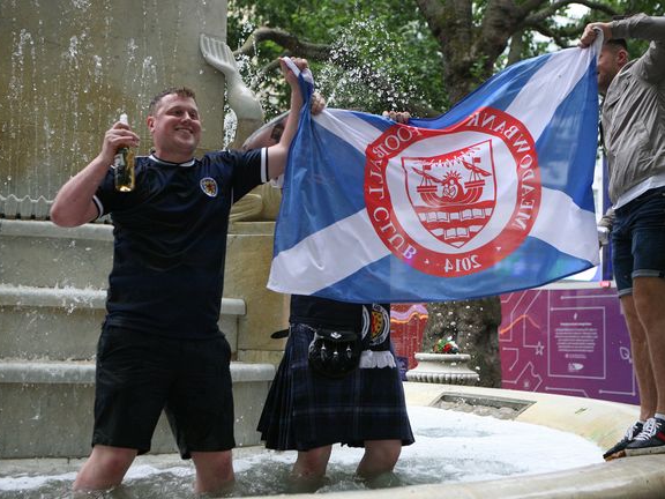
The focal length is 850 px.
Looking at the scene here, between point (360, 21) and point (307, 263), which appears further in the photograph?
point (360, 21)

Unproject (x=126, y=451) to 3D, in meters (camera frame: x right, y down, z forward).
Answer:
(-0.75, 0.74, 3.14)

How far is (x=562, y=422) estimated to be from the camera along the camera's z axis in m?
6.22

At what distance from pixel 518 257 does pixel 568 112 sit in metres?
0.80

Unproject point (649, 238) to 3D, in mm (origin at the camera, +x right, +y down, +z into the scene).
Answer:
(1381, -48, 3625)

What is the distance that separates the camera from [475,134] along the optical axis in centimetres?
438

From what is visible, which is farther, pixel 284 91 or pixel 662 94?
pixel 284 91

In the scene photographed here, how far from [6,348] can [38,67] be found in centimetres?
197

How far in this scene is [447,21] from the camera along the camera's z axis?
1453 centimetres

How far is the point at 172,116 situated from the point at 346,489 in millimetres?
1797

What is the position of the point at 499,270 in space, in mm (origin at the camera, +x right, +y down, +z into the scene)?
(807, 103, 4057)

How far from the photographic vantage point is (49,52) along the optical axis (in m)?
5.61

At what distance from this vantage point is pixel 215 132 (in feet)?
19.5

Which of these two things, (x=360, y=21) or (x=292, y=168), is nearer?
(x=292, y=168)

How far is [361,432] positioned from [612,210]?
1.66m

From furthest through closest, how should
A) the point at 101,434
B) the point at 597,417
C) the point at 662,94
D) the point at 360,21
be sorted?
the point at 360,21 → the point at 597,417 → the point at 662,94 → the point at 101,434

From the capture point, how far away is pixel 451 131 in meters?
4.42

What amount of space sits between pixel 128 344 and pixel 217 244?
0.51m

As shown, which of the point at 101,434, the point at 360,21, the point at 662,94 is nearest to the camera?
the point at 101,434

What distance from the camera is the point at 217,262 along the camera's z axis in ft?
10.9

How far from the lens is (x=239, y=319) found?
526cm

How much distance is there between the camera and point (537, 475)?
2797 mm

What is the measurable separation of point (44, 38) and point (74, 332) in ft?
6.83
